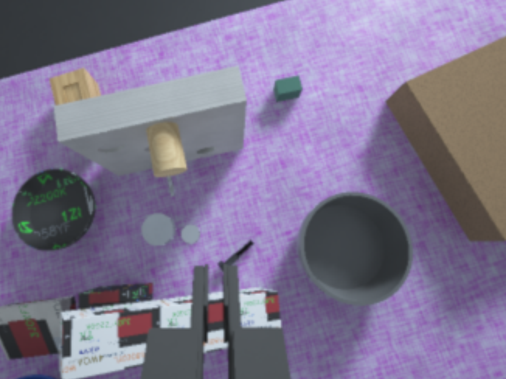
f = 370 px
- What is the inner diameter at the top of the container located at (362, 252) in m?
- 0.096 m
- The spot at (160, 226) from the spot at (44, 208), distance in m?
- 0.135 m
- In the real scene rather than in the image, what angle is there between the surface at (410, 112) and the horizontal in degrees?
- 90°
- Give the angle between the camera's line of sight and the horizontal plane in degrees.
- 82°
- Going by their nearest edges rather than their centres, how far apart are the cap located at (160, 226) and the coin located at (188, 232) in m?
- 0.007 m
